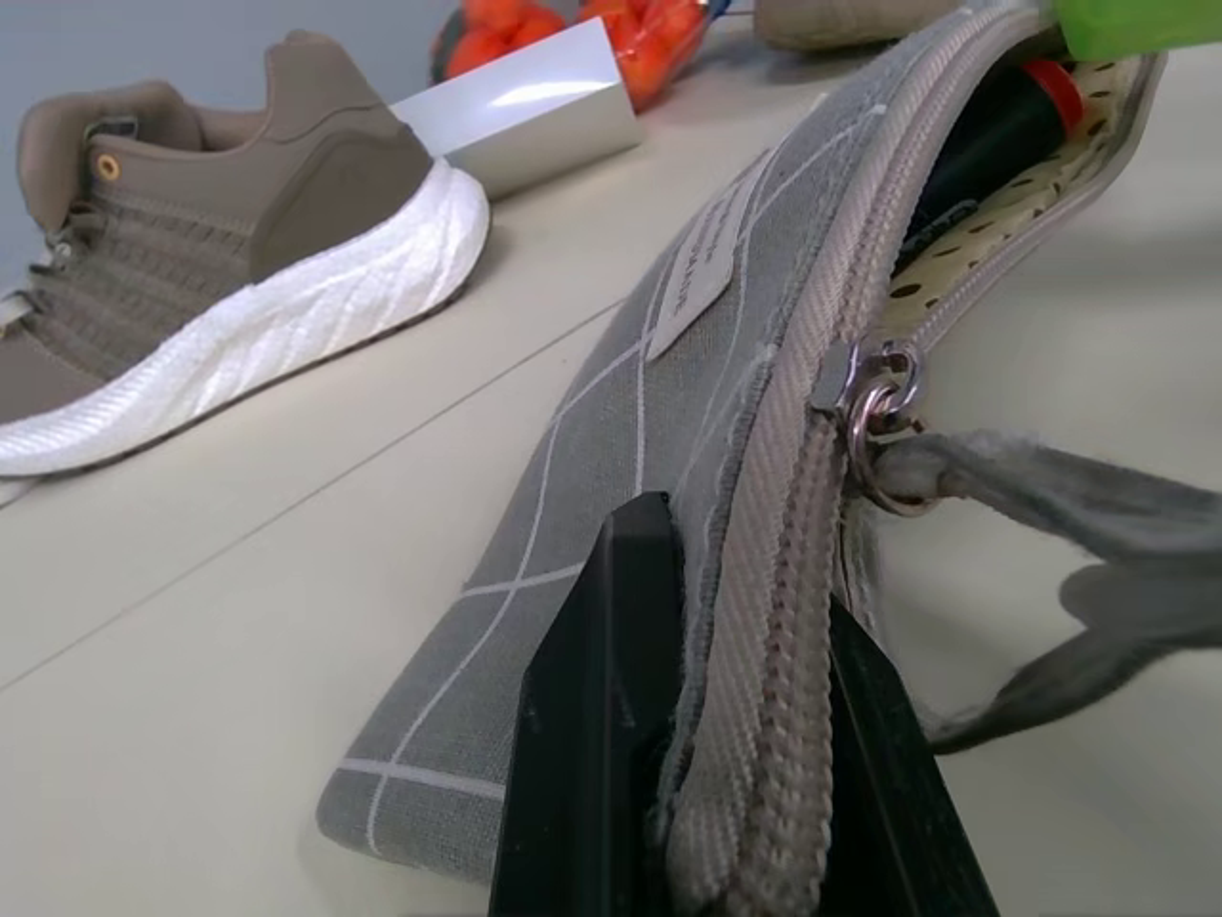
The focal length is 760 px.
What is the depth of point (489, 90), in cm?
34.2
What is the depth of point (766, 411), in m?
0.072
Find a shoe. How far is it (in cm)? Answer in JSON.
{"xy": [231, 249], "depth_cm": 28.2}
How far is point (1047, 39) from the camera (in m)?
0.127
